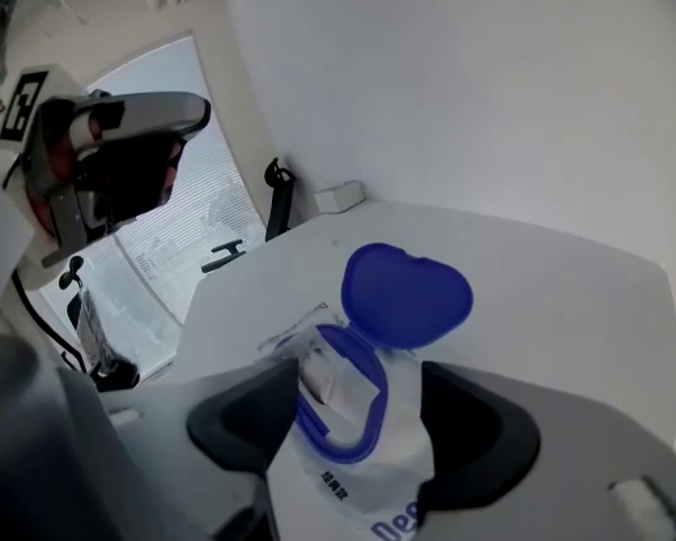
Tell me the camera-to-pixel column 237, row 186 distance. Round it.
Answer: 130 cm
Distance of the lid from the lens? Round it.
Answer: 14 cm
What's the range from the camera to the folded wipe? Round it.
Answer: 13 cm
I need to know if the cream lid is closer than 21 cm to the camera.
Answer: There isn't a cream lid in this view.
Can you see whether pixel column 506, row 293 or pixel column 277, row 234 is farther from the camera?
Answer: pixel column 277, row 234
